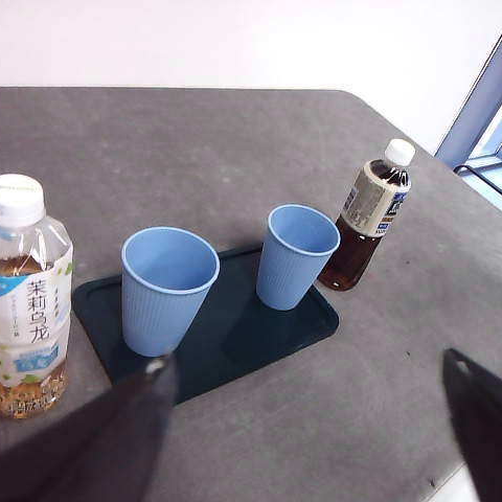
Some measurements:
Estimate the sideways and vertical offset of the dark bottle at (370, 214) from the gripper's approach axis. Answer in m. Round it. Right: 0.07 meters / down: 0.08 meters
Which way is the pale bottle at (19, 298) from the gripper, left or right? Left
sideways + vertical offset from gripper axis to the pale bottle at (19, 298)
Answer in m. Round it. Left: 0.19 meters / down: 0.06 meters
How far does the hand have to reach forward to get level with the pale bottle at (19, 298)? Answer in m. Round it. 0.17 meters
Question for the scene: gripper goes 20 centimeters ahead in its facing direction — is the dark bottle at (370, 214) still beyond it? Yes
